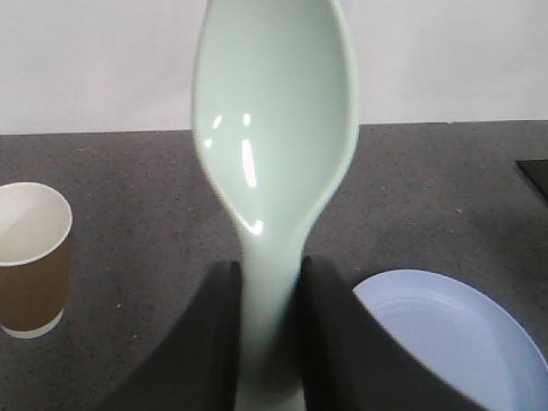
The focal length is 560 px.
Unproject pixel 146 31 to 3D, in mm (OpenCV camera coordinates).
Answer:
(-154, -210, 651)

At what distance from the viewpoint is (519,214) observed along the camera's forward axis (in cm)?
77.4

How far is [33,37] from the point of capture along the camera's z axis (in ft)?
2.051

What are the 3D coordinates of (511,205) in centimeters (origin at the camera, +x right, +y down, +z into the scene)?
(32.9, -0.1, 78.5)

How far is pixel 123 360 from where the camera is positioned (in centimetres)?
53.0

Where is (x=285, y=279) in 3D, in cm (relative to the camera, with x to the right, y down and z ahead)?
(0.2, 1.5, 11.4)

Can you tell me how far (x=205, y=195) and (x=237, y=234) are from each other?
0.240ft

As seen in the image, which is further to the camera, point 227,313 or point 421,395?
point 227,313

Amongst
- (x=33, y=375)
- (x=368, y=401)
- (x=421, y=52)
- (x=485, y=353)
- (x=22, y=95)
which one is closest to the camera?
(x=368, y=401)

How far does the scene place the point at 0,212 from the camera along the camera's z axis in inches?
19.29

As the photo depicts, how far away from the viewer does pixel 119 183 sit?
0.683 metres

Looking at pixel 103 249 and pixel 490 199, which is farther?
pixel 490 199

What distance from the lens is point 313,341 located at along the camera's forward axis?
0.326 ft

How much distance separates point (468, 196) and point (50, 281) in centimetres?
55.8

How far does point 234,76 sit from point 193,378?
0.074 meters

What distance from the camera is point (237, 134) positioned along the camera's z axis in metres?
0.126

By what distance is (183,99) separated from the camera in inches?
28.89

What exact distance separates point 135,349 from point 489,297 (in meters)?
0.401

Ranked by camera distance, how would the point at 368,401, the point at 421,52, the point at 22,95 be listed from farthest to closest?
1. the point at 421,52
2. the point at 22,95
3. the point at 368,401

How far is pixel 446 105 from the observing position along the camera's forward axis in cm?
87.8

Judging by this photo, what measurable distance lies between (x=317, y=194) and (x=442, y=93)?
2.605ft

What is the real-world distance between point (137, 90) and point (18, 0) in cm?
17.5

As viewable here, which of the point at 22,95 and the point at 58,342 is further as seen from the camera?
the point at 22,95
